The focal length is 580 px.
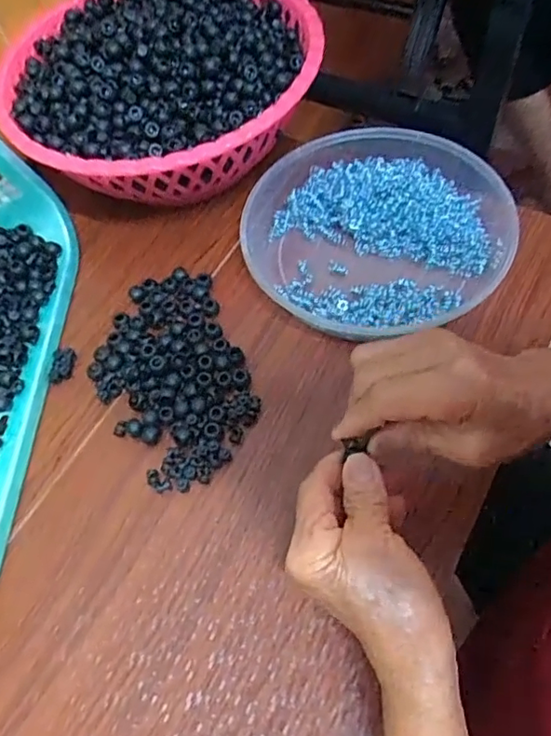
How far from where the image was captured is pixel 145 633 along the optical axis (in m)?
0.389

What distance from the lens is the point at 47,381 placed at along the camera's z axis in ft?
1.592

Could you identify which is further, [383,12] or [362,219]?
[383,12]

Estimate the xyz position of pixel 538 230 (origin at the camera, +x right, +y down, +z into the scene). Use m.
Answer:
(0.247, -0.129, 0.541)

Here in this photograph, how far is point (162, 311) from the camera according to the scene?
506 millimetres

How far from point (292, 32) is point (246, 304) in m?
0.299

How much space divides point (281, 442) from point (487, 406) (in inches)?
7.72

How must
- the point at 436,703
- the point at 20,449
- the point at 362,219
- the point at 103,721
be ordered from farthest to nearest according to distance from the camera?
1. the point at 362,219
2. the point at 20,449
3. the point at 103,721
4. the point at 436,703

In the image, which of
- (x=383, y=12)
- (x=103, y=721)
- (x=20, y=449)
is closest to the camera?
(x=103, y=721)

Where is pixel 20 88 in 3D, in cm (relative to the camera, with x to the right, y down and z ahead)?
(-24.8, -27.1, 56.1)

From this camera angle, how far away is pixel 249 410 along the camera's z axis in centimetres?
45.5

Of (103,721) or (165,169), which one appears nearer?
(103,721)

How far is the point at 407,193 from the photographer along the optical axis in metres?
0.530

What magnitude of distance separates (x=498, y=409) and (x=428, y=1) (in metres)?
0.680

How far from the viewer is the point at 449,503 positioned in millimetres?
412

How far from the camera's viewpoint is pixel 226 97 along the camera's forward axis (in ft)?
1.711

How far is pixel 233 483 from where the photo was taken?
0.435 m

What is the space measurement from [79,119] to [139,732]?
48.0cm

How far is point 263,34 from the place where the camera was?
574 mm

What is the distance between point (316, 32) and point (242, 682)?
0.571 m

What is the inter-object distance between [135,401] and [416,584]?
0.887 feet

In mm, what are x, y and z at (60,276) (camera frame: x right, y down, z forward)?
(-199, -85, 534)

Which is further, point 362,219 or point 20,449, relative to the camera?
point 362,219
